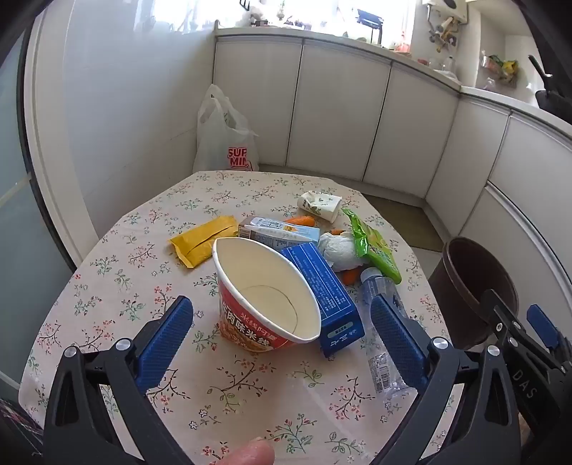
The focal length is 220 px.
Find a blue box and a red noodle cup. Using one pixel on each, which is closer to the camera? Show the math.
Blue box: at (342, 327), depth ≈ 22.4 cm
Red noodle cup: at (269, 306), depth ≈ 27.8 cm
Compare the depths: 22.4 < 27.8
Answer: blue box
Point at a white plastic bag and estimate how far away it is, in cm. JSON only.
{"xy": [225, 137], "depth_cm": 81.0}
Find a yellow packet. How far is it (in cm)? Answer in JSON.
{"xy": [193, 246], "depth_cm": 32.5}
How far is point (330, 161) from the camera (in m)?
1.040
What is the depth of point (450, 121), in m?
0.765
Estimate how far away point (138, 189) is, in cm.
57.0
